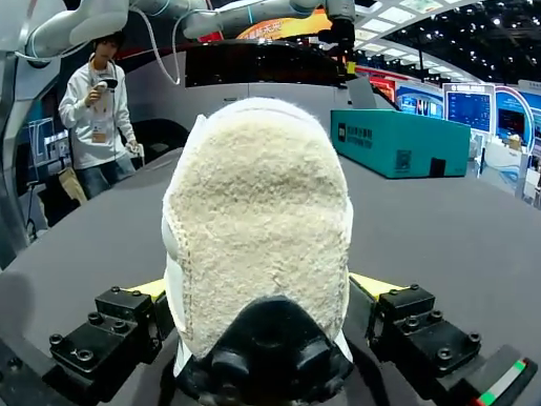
1. Which is more close to camera, the point at (234, 82) or the point at (377, 68)?
point at (234, 82)
2. Compare the depth of the point at (424, 162) and the point at (136, 231); which is closer to the camera?
point at (136, 231)
3. Estimate depth: the point at (375, 374). (Unit: cm) No need to be exact. Leave out the unit.
8
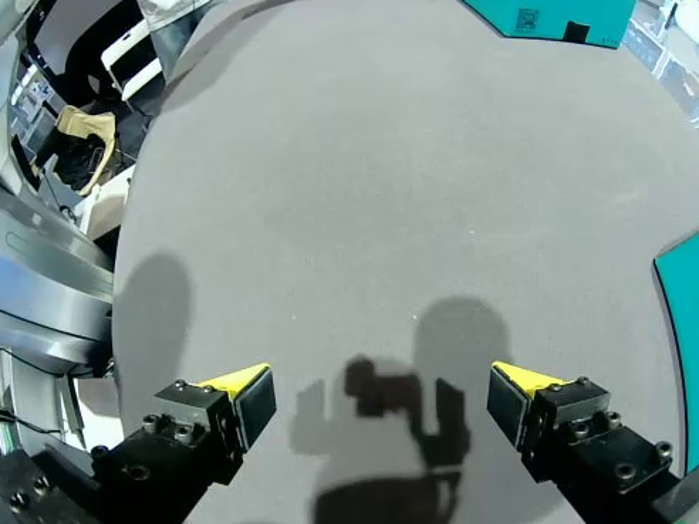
4. Which is more close to camera, the point at (336, 479) or the point at (397, 169)?
point at (336, 479)
5. Compare the depth of the point at (161, 199) and the point at (380, 467); which is closer to the camera?
point at (380, 467)
6. Estimate depth: the point at (631, 260). (Unit: cm) No need to be exact. Leave out the unit.
20
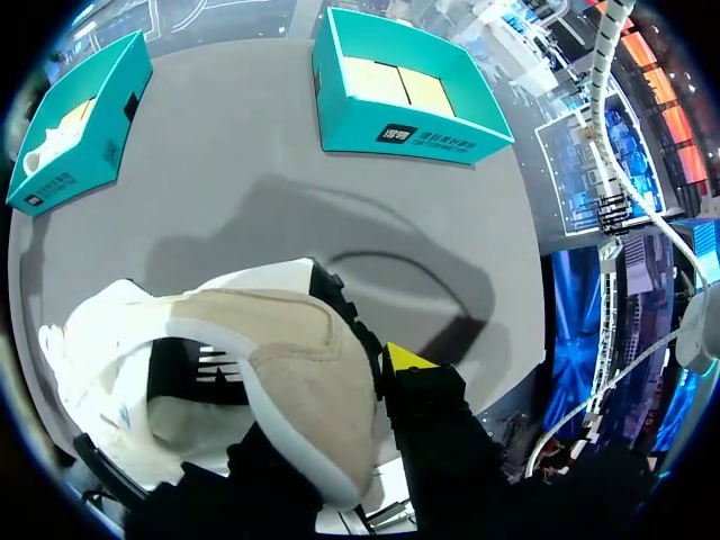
7. Compare the depth of the point at (456, 84) and the point at (236, 168); which is closer to the camera?
point at (236, 168)
8. Estimate depth: the point at (476, 407). (Unit: cm) No need to be exact. Leave out the unit.
44
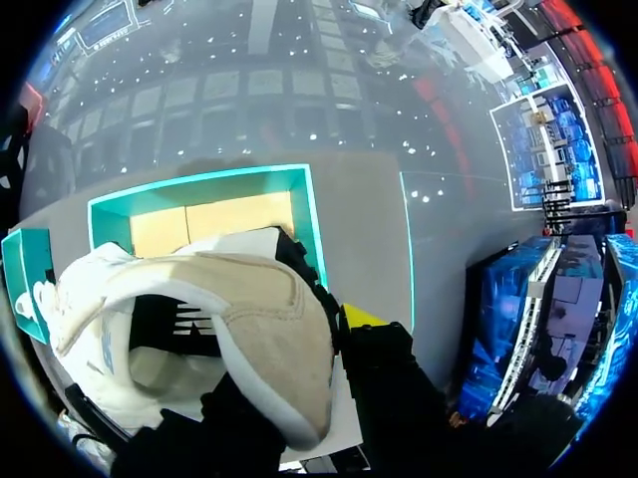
9. Compare the depth of the point at (440, 104) and the point at (334, 294); which is closer to the camera?
point at (334, 294)
10. Estimate depth: the point at (376, 142). (Unit: cm) No need to be exact. Leave out the unit.
49
